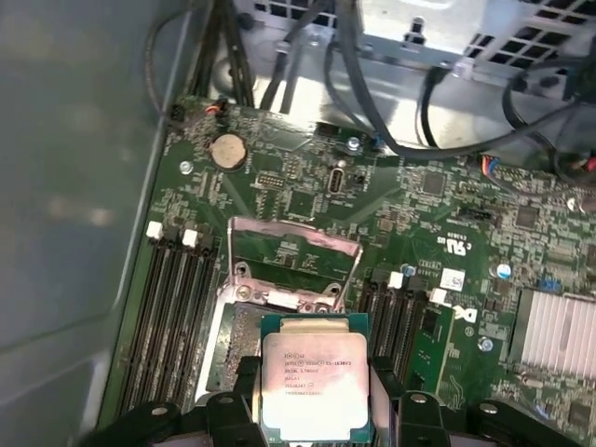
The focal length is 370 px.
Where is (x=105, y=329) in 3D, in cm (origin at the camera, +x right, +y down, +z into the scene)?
(-10.6, 5.7, 20.5)

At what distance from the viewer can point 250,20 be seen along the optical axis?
0.780 ft

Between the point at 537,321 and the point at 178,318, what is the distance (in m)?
0.202

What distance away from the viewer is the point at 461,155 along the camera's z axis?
220 millimetres

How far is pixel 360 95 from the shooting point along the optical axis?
0.170m

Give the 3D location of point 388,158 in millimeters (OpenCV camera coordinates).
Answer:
(55, -41, 220)

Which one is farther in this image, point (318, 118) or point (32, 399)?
point (318, 118)

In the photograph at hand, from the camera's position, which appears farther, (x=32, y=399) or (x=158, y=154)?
(x=158, y=154)

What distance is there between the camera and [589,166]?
8.29 inches

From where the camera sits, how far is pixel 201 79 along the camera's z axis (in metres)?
0.238

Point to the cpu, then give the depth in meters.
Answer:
[316,377], 0.150 meters

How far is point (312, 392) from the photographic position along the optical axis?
150mm

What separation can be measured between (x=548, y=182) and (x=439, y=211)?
2.71 inches

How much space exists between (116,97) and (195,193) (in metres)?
0.069

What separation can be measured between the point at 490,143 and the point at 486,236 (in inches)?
2.10

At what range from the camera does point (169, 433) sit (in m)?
0.100

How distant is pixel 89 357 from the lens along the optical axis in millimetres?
195

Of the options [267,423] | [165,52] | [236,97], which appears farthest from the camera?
[236,97]
